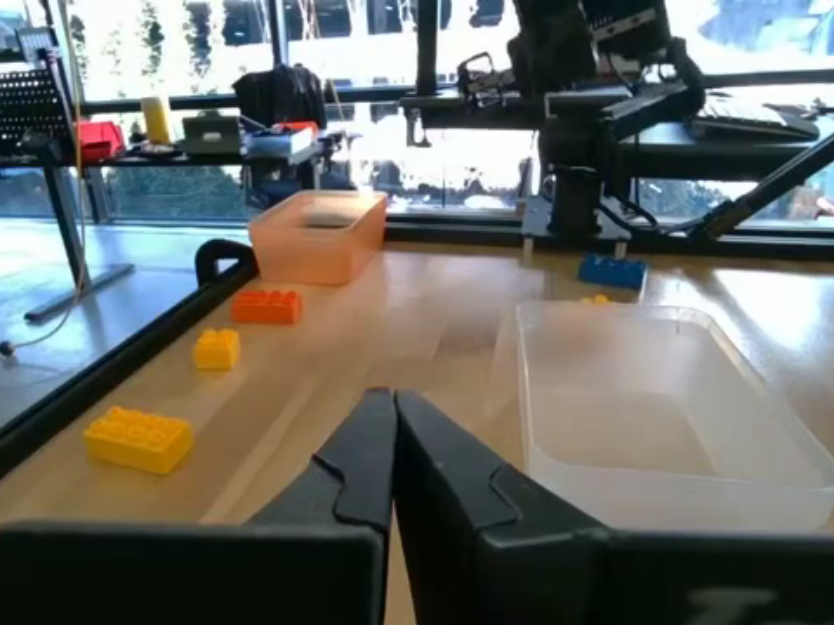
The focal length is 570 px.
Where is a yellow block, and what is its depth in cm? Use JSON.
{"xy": [136, 440], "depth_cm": 36.3}
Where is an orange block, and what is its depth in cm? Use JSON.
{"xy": [259, 306], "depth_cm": 56.5}
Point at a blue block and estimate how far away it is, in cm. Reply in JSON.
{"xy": [607, 271], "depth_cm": 61.0}
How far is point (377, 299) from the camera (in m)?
0.603
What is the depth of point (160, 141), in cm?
226.5
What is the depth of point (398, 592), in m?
0.266
